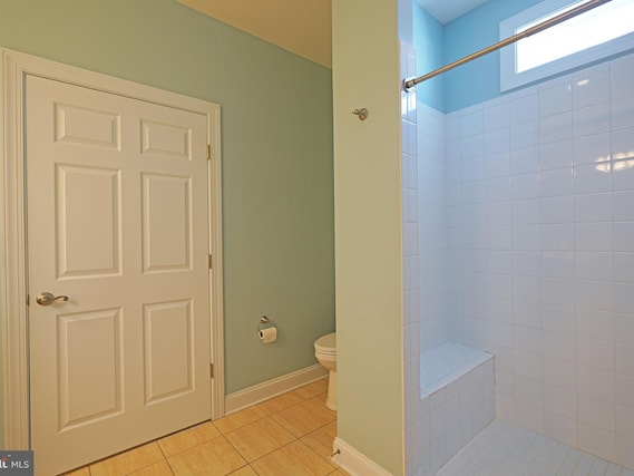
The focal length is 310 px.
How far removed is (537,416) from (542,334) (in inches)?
18.3

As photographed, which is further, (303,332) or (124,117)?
(303,332)

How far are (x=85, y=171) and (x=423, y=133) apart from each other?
1.95 meters

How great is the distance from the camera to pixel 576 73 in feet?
5.29

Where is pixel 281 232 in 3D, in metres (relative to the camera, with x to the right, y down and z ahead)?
(-0.26, -0.04, 2.26)

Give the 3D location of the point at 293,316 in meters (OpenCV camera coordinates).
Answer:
(-0.18, 0.59, 2.33)

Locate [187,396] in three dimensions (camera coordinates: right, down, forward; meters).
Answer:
(-0.77, 0.94, 1.83)

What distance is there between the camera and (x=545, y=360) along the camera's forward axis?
5.69ft

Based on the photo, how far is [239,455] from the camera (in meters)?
1.60

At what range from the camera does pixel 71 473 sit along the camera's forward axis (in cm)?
148

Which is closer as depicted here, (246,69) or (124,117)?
(124,117)

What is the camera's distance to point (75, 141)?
59.2 inches

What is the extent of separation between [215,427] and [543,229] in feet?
7.27

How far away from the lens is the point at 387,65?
134 centimetres

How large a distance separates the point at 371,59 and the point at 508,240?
1314 millimetres

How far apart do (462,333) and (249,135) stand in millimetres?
1979

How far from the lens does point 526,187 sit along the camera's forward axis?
179cm

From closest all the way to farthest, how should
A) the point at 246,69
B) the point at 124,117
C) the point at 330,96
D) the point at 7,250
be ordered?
1. the point at 7,250
2. the point at 124,117
3. the point at 246,69
4. the point at 330,96

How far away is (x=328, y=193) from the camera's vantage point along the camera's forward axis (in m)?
2.57

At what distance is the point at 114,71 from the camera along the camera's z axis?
1616 mm

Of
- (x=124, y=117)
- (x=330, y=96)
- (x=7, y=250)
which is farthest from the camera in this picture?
(x=330, y=96)

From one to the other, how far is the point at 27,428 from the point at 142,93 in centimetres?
173

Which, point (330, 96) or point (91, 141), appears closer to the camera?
point (91, 141)
